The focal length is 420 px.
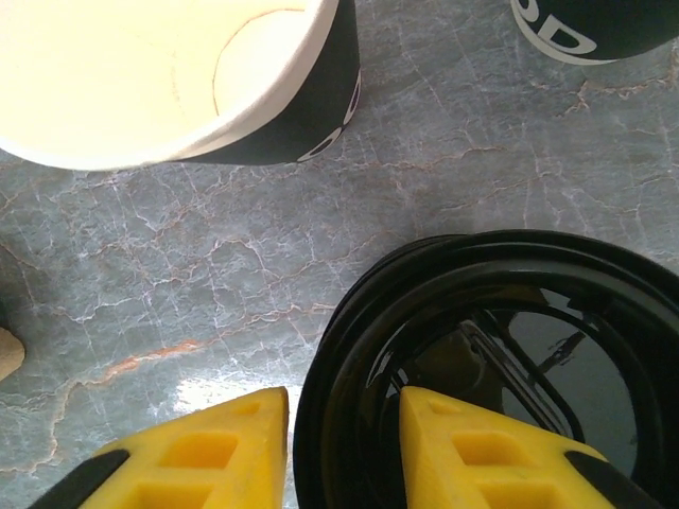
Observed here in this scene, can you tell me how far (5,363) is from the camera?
0.652 feet

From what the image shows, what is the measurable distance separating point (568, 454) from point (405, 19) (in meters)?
0.160

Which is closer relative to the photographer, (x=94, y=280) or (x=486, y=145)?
(x=486, y=145)

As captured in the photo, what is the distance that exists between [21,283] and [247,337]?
0.121m

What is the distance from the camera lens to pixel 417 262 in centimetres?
9.3

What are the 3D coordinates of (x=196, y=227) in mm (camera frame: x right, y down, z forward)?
(-66, -11, 186)

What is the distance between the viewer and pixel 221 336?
189 mm

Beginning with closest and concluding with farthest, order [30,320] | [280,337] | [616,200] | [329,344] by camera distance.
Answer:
[329,344], [616,200], [280,337], [30,320]

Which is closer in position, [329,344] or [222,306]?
[329,344]

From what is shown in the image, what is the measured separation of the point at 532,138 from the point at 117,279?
0.193 metres

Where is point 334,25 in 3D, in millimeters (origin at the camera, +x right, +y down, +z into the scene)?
(-2, -41, 75)

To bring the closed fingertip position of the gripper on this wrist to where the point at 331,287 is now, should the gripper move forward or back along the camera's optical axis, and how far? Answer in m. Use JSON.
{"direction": "forward", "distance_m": 0.085}

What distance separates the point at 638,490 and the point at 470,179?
126mm

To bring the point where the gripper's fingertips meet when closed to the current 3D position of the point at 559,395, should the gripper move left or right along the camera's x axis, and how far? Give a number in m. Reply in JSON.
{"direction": "right", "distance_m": 0.053}

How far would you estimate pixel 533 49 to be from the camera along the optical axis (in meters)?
0.157

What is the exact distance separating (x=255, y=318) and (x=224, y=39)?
11.8cm

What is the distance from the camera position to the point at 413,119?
16.7 cm

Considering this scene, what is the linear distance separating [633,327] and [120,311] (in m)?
0.201

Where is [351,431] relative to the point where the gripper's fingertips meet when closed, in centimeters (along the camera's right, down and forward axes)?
(0.2, 0.8, 0.6)

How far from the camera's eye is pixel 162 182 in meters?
0.187

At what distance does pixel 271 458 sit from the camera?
7.2 centimetres

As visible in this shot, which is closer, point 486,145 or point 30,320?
point 486,145

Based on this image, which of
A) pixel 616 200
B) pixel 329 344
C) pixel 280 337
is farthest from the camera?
pixel 280 337

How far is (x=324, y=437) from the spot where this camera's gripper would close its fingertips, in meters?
0.009

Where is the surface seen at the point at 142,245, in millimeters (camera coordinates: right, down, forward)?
(-93, -3, 192)

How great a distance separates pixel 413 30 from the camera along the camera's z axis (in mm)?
164

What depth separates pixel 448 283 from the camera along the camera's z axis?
92 millimetres
